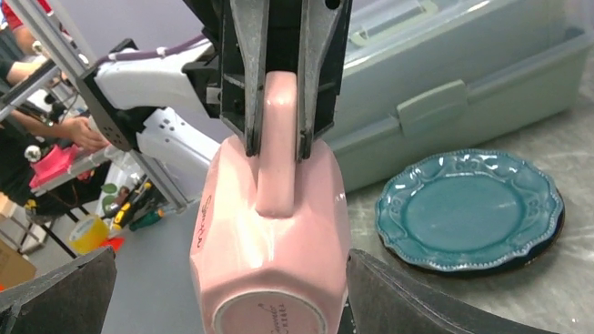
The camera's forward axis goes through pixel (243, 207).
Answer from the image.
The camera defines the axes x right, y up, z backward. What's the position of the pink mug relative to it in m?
(0.011, -0.011, -0.158)
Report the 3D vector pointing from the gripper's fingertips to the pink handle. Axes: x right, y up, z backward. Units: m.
(0.019, 0.024, -0.013)
